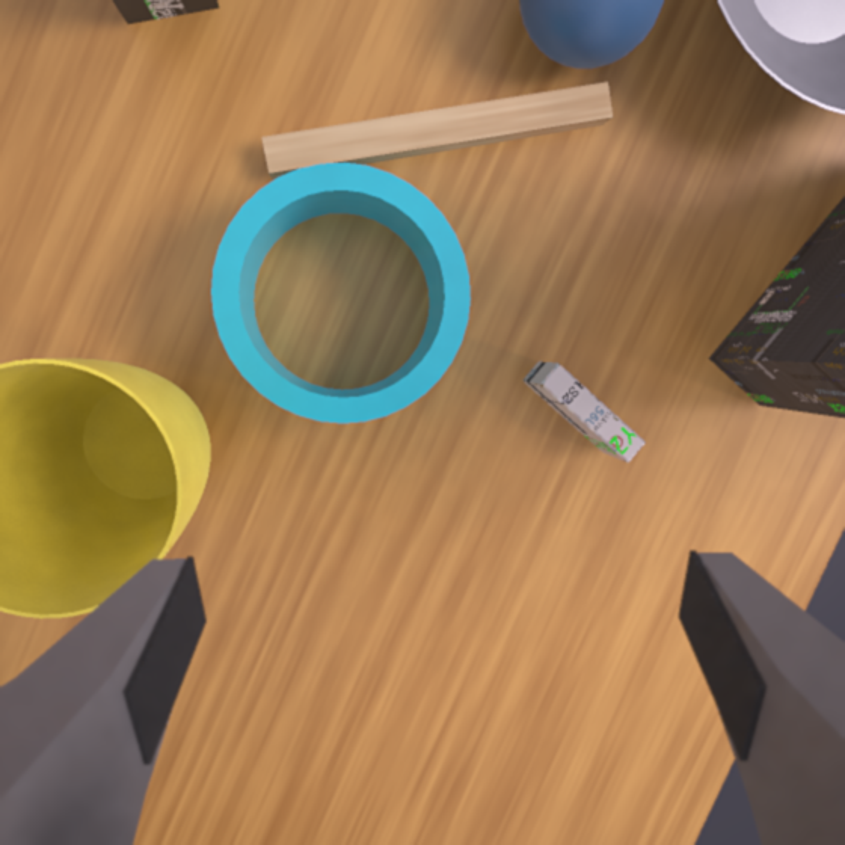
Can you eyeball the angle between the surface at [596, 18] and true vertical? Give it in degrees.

43°

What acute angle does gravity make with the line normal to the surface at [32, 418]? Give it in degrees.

82°

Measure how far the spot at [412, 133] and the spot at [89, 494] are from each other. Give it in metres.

0.199m

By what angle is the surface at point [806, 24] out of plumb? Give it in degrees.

90°

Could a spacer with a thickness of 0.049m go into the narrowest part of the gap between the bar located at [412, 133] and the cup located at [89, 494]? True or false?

true

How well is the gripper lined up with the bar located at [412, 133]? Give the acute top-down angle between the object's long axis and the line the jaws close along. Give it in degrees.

10°

